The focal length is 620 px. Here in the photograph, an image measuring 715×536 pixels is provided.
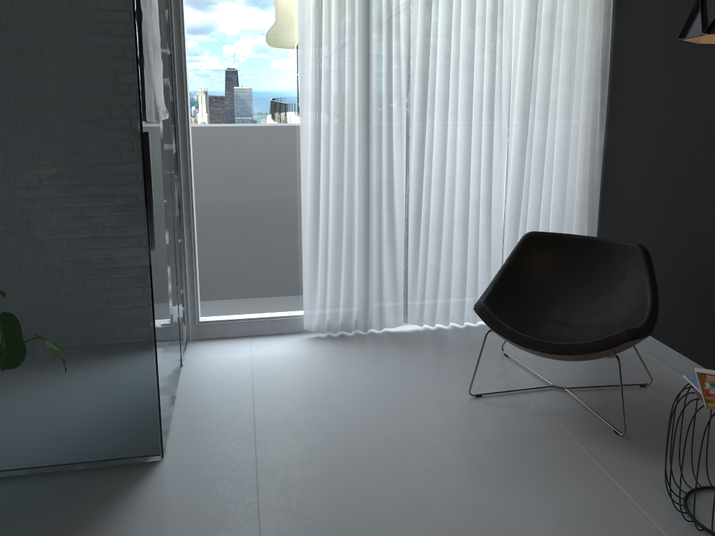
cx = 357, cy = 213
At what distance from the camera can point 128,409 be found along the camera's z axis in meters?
2.35

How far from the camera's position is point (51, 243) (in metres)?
2.18

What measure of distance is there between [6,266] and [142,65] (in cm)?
86

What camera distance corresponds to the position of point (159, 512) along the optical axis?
211cm

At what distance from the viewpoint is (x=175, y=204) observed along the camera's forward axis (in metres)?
3.20

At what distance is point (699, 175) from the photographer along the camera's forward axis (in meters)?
2.98

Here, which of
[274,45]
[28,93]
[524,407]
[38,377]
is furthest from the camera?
[274,45]

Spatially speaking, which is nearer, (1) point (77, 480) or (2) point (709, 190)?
(1) point (77, 480)

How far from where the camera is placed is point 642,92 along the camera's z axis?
3380 millimetres

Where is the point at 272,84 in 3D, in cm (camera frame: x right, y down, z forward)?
(-47, -72, 344)

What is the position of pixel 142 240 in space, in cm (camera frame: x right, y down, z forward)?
(-78, 10, 224)

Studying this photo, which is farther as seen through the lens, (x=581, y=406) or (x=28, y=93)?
(x=581, y=406)

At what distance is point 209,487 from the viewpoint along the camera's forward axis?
2.24m

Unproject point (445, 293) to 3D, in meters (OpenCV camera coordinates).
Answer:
(0.53, 0.49, 3.73)

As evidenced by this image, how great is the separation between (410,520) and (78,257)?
4.83 feet

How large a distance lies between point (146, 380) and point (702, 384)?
1.97m

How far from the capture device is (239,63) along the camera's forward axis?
3.39m

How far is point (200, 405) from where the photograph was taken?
111 inches

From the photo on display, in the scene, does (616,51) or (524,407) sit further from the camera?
(616,51)

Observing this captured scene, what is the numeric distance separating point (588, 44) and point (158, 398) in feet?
9.80

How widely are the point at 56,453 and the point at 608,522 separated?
2.00m

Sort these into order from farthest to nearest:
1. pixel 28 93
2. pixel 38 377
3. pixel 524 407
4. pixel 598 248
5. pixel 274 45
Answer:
pixel 274 45 > pixel 598 248 > pixel 524 407 > pixel 38 377 > pixel 28 93

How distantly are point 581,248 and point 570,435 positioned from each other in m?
0.99
